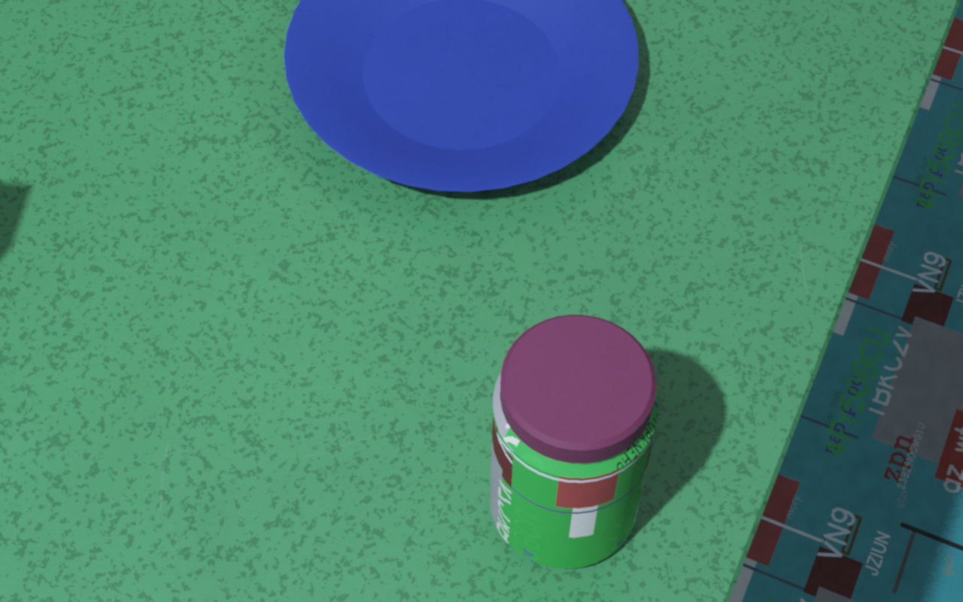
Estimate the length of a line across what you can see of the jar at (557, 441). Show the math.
Real size ≈ 6.2 cm
Endpoints: (492, 439), (652, 444)
Size in pixels = sqrt((652 - 492)^2 + (444 - 439)^2) = 160 px
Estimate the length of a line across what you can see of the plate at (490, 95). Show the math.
Real size ≈ 17.0 cm
Endpoints: (292, 95), (630, 95)
Size in pixels = 630 - 292 = 338 px
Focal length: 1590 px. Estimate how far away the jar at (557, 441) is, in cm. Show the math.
Depth = focal length * real size / size in pixels = 1590 * 6.2 / 160 = 61.6 cm
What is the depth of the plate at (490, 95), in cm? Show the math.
Depth = focal length * real size / size in pixels = 1590 * 17.0 / 338 = 80.0 cm
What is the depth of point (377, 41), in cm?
84.0
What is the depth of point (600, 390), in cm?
60.2
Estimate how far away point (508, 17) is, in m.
0.849
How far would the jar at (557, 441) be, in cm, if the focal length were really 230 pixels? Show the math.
Depth = focal length * real size / size in pixels = 230 * 6.2 / 160 = 8.9 cm
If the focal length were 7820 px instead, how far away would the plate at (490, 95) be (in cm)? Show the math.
Depth = focal length * real size / size in pixels = 7820 * 17.0 / 338 = 393.3 cm
